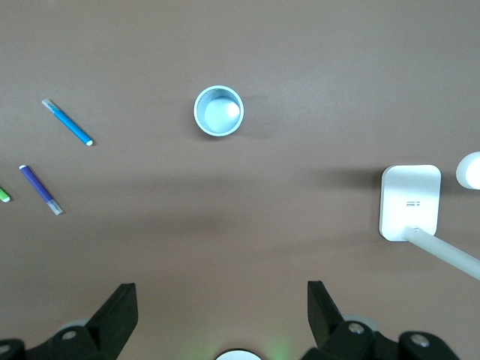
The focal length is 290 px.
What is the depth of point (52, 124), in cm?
63.0
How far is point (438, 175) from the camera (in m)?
0.61
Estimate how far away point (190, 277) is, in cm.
68.3
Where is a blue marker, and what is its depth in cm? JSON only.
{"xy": [61, 115], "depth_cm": 61.7}
